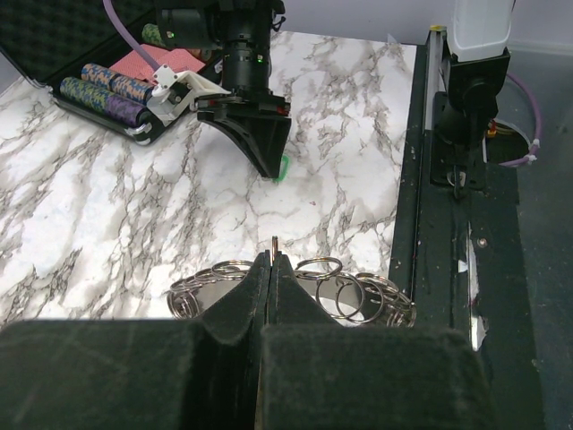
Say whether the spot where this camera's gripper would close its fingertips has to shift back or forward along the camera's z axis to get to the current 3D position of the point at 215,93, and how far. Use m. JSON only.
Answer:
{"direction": "forward", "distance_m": 0.234}

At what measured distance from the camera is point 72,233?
45.2 centimetres

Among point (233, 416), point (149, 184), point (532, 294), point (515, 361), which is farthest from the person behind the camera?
point (149, 184)

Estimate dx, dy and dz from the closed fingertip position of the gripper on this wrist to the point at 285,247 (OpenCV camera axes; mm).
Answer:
(2, 16, 282)

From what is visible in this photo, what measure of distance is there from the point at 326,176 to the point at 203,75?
0.893 feet

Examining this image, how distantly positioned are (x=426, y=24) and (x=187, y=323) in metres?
0.81

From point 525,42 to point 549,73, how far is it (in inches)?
3.46

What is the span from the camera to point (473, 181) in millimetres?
472

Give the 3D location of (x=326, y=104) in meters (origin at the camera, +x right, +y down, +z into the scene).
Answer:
(0.062, -0.190, 0.579)

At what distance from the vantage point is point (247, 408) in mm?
66

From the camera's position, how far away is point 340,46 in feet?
2.21

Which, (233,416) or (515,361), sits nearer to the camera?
(233,416)

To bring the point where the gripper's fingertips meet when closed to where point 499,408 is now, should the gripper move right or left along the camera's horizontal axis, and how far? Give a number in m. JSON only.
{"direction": "right", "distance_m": 0.204}

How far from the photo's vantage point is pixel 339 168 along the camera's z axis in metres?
0.50

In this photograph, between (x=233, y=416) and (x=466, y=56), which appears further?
(x=466, y=56)

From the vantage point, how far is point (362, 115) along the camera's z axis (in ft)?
1.84

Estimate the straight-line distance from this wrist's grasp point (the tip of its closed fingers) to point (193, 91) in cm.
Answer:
29.1

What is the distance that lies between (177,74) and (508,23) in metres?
0.35

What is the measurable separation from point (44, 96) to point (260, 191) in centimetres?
45.8

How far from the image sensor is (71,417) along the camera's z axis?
0.095 ft

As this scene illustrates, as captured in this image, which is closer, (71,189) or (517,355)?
(517,355)

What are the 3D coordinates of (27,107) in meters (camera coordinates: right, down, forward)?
(-0.453, -0.192, 0.600)

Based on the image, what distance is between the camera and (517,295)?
15.19 inches

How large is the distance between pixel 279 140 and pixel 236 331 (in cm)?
40.1

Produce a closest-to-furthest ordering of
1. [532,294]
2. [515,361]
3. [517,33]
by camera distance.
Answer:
[515,361]
[532,294]
[517,33]

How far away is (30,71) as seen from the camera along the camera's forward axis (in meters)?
0.56

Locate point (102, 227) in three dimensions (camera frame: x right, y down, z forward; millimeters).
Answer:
(-244, 11, 455)
